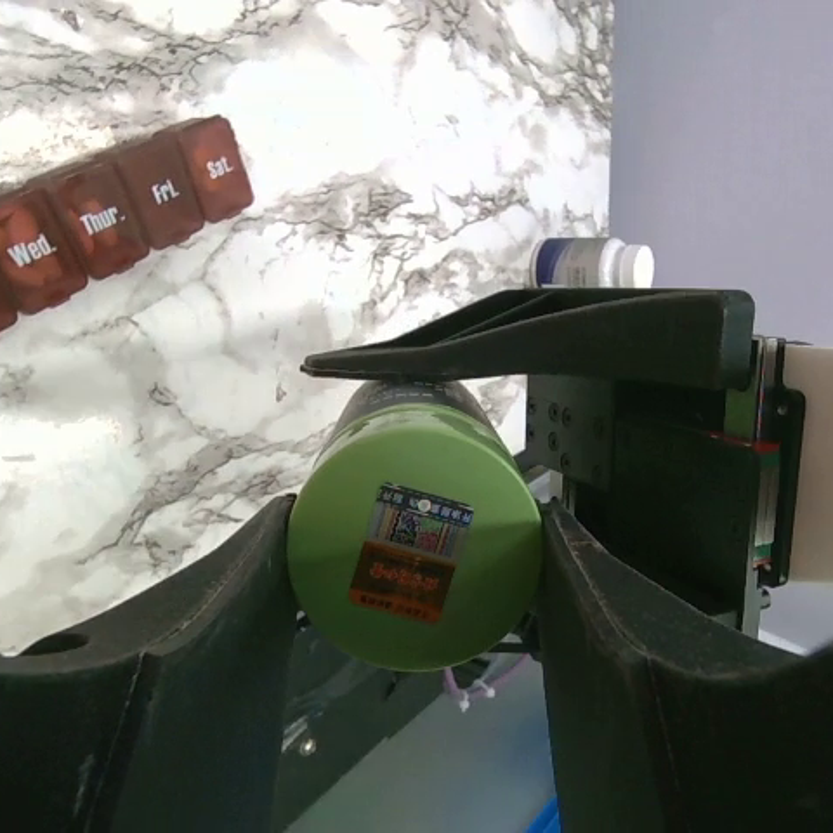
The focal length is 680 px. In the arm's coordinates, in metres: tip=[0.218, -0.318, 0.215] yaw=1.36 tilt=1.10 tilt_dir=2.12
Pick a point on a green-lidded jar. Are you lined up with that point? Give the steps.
Green-lidded jar: pixel (413, 524)
Spot straight below the gripper: (16, 410)
Gap right in the image ≈ -0.020 m (as if seen from straight overhead; perspective puts the point's pixel right of the landing spot)
Gap up in the image ≈ 0.006 m (as if seen from straight overhead; perspective puts the point's pixel below the landing spot)
Image right, in the arm's axes = (cos(yaw), sin(yaw)) = (cos(1.36), sin(1.36)) = (0.209, 0.978)
Image up, in the arm's axes = (-sin(yaw), cos(yaw)) = (-0.978, 0.209)
Move = gap right × image right + gap up × image up = -0.020 × (0.209, 0.978) + 0.006 × (-0.978, 0.209) = (-0.010, -0.018) m
Target = tip + move = (0.218, -0.318) + (-0.010, -0.018) = (0.208, -0.336) m
Length of the move = √((-0.010)² + (-0.018)²) = 0.021 m
Lined up (within 0.02 m)? 0.021 ≥ 0.02, so no
